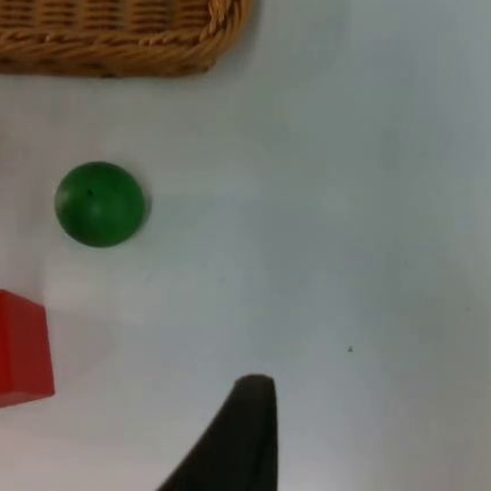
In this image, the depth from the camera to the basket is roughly 410 millimeters.
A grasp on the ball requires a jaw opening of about 44 millimeters.
